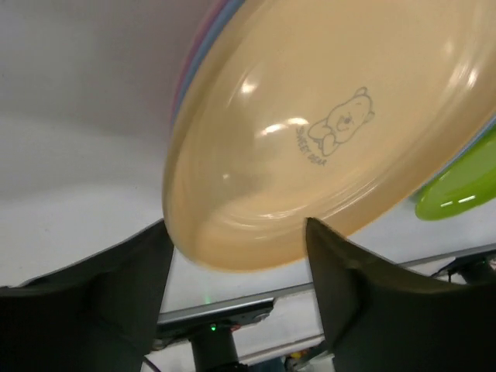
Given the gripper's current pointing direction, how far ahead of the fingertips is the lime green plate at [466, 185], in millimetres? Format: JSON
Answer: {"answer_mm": 133}
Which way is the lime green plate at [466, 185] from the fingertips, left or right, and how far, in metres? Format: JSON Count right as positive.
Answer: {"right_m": 0.248}
